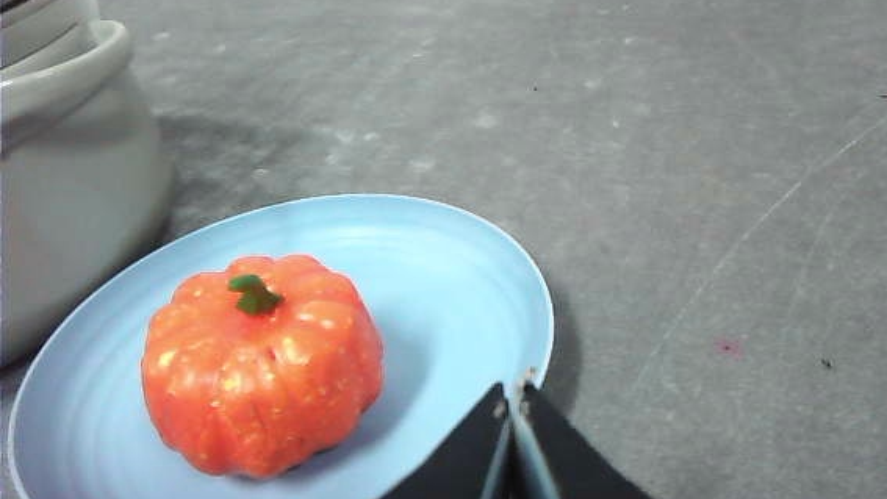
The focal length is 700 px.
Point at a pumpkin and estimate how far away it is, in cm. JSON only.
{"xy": [263, 362], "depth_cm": 22.0}
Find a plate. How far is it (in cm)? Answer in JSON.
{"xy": [454, 282], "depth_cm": 32.0}
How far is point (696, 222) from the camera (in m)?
0.352
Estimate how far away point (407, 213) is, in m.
0.342
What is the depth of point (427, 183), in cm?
40.3
